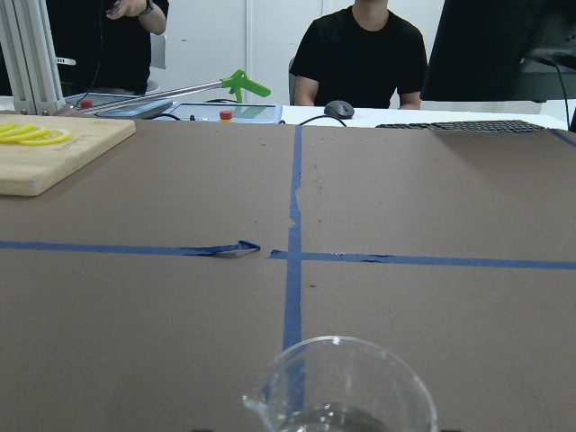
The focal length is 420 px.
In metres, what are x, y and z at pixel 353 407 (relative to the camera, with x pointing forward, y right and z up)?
(0.176, 0.027, -0.081)

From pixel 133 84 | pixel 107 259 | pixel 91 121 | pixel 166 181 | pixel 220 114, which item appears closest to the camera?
pixel 107 259

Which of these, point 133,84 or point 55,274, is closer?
point 55,274

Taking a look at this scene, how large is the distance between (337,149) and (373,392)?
0.412m

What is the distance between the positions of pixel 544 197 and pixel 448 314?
0.832ft

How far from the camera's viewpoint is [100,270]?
281mm

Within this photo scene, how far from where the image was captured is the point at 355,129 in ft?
2.151

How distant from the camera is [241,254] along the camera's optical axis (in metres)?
0.307

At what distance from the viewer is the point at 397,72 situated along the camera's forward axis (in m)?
1.596

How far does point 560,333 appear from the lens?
24.0cm

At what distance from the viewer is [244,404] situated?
18.8cm

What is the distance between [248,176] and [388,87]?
1.326 metres

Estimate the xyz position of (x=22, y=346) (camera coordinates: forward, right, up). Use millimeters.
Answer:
(216, -139, -69)

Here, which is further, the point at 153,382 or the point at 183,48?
the point at 183,48

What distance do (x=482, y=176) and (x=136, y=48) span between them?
4.836 ft

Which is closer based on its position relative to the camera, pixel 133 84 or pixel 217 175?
pixel 217 175

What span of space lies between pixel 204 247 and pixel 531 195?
339mm

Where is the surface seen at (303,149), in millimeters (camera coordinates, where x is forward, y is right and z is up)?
(549, 19, 85)

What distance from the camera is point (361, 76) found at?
1592mm

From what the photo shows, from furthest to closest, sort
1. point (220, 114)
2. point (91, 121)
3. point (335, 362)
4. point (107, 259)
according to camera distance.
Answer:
1. point (220, 114)
2. point (91, 121)
3. point (107, 259)
4. point (335, 362)

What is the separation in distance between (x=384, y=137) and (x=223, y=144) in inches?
9.40

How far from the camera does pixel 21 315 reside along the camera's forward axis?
23.8cm

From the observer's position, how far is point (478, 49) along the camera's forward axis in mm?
685
